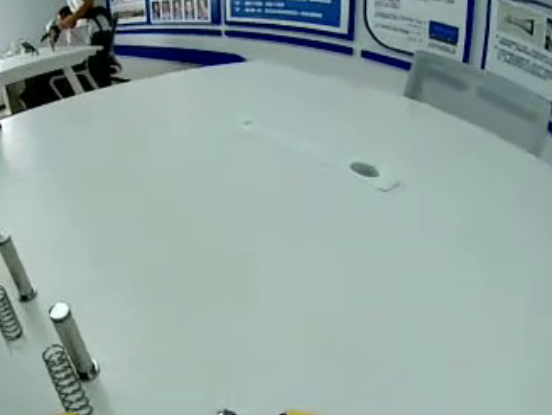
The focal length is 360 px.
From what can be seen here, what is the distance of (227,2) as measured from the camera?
101.55 inches

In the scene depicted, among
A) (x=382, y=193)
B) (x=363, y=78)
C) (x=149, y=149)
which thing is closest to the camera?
(x=382, y=193)

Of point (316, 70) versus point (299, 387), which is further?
point (316, 70)

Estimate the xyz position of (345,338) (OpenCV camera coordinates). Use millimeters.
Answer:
(50, 85, 225)

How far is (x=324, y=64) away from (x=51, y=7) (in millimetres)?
3505

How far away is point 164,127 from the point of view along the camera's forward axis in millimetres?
533

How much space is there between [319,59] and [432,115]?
67.09 inches

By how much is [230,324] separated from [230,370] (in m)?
0.035

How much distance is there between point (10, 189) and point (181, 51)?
3.272 m

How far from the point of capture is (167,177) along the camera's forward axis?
15.32 inches

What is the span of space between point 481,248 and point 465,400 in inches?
7.68

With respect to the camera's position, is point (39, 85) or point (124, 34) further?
point (124, 34)

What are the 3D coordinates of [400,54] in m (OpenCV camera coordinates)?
(0.798, -0.916, 1.931)

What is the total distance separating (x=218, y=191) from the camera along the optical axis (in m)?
0.372

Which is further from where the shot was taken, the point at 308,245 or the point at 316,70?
the point at 316,70

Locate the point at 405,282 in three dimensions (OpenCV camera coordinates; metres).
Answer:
(0.111, 0.058, 0.280)

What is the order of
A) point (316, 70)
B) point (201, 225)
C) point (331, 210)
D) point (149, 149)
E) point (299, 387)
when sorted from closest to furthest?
point (299, 387)
point (201, 225)
point (331, 210)
point (149, 149)
point (316, 70)

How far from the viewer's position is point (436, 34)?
1.722m

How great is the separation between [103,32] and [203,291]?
2706 mm

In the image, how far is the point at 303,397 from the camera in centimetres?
18.4

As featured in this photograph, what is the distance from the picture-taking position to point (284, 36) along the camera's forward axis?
240.5 cm

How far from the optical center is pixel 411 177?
1.508 feet

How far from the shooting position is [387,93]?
92.7 cm
